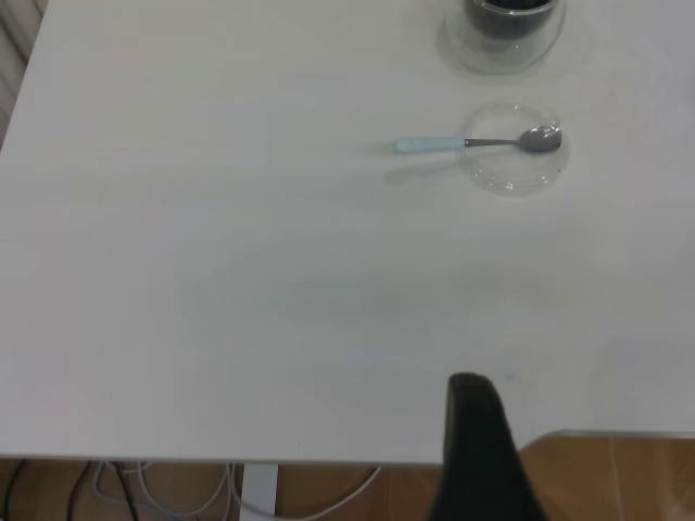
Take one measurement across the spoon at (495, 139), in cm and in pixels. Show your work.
Real size ~ 13.6 cm
Endpoints: (396, 140), (561, 139)
Size in the image = sqrt((561 - 396)**2 + (140 - 139)**2) = 165 px
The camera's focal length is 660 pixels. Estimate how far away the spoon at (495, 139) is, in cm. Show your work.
Distance from the camera = focal length * real size / size in the image = 660 * 13.6 / 165 = 54.4 cm
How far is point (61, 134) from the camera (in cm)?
57.5
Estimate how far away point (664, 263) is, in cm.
50.7
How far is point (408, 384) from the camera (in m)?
0.473
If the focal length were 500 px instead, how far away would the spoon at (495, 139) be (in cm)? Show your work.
Distance from the camera = focal length * real size / size in the image = 500 * 13.6 / 165 = 41.2 cm
